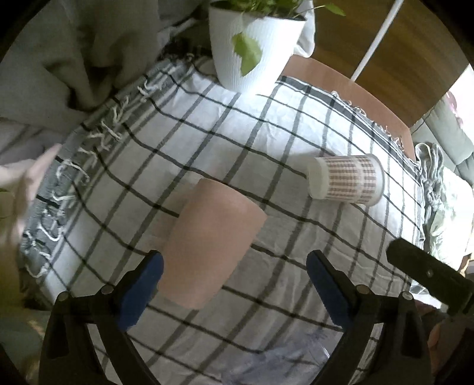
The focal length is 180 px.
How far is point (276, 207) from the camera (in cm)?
21.9
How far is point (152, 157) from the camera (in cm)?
22.5
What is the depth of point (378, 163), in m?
0.18
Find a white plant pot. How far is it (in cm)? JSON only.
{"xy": [279, 49], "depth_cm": 18.3}
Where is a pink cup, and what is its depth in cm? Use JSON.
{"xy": [212, 247], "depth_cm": 13.8}
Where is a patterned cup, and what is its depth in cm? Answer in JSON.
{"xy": [347, 181], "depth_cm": 18.2}
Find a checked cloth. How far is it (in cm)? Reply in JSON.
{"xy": [296, 133], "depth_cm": 25.7}
